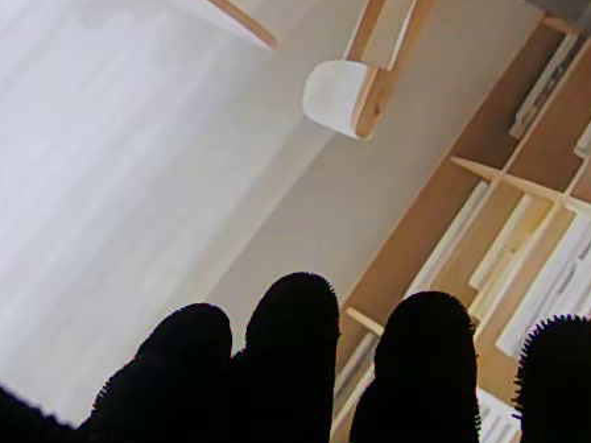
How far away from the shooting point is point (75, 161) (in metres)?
0.440

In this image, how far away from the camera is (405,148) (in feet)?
1.464

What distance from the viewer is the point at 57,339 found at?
418 mm

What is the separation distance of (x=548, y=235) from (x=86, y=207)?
273 mm

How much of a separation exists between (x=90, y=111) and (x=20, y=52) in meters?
0.066

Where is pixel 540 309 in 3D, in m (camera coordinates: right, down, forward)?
(0.135, 0.047, 0.422)

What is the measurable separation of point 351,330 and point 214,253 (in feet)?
0.296

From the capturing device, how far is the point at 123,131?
0.445 m

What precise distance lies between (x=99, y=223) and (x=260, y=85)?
13.3cm

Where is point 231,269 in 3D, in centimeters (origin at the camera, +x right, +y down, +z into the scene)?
(-3.9, 2.7, 42.6)

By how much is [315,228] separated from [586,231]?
0.509ft

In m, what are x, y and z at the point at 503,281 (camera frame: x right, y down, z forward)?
(0.116, 0.033, 0.426)

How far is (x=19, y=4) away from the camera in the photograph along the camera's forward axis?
46.3 cm

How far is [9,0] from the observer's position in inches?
18.28

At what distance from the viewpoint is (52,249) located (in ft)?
1.409

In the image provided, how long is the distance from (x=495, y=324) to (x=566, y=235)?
0.068m

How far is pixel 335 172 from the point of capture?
441 mm

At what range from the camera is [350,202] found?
437 mm

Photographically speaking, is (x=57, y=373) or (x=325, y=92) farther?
(x=325, y=92)

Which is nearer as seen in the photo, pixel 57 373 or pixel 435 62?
pixel 57 373
